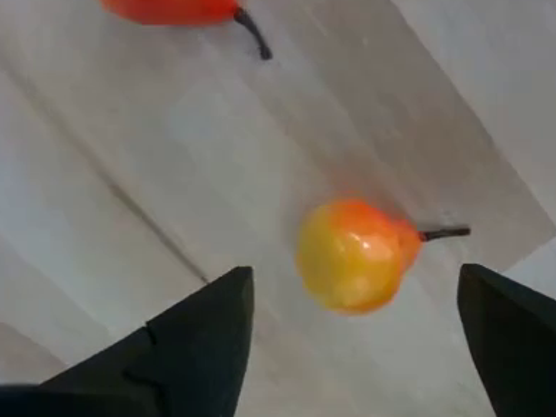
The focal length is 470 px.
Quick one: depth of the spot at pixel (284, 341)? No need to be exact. Approx. 0.15 m
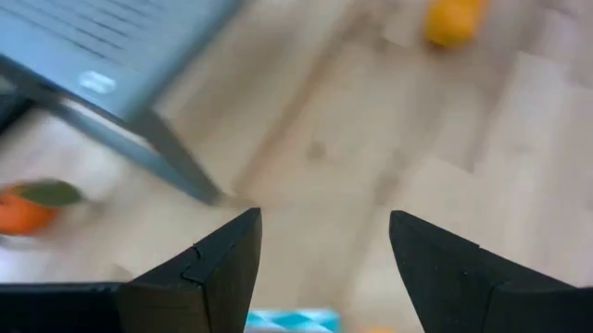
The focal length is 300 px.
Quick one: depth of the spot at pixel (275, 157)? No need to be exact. Approx. 0.27 m
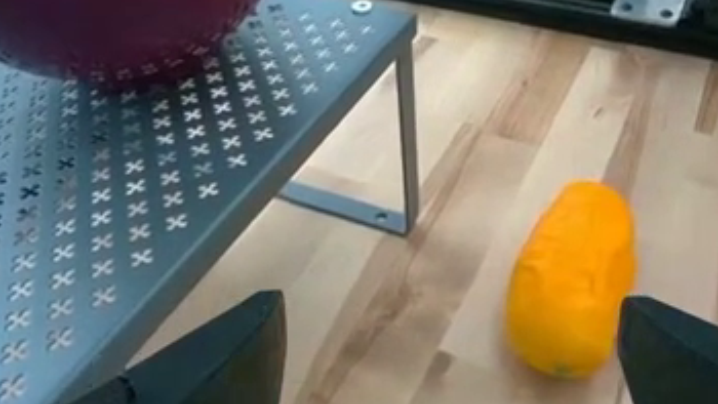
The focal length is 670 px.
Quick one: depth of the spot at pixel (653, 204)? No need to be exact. Approx. 0.38 m
